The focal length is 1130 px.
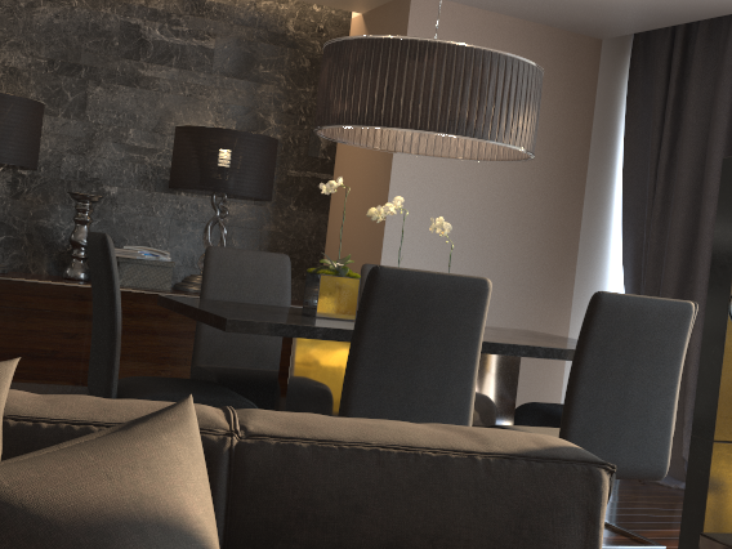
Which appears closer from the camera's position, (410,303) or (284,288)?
(410,303)

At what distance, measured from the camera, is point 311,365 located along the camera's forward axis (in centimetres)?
391

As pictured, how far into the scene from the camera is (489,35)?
21.5 feet

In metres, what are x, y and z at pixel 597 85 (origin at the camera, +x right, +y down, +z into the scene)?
(1.43, -1.16, 6.90)

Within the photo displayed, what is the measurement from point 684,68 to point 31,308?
3909 mm

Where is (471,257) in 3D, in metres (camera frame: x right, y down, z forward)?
(0.61, -0.10, 6.58)

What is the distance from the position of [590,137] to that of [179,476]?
5550 millimetres

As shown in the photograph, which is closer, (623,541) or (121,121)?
(623,541)

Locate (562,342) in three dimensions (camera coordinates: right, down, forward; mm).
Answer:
(724, 249, 4141)

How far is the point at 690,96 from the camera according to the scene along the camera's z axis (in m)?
6.41

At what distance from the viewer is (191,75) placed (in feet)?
22.6

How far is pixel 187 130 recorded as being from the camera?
21.1 feet

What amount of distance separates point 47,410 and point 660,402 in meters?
2.08

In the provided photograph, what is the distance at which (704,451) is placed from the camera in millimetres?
2277

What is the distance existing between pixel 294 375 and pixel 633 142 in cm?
382

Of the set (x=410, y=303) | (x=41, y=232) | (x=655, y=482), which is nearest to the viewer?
(x=410, y=303)

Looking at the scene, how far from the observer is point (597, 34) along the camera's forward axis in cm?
677

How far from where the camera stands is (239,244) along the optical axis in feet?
23.1

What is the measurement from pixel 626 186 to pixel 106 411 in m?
5.50

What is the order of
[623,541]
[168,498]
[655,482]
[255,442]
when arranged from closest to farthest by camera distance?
[168,498] → [255,442] → [623,541] → [655,482]

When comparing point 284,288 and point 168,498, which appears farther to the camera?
point 284,288

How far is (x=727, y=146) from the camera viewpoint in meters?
6.15

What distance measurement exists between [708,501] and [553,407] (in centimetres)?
213
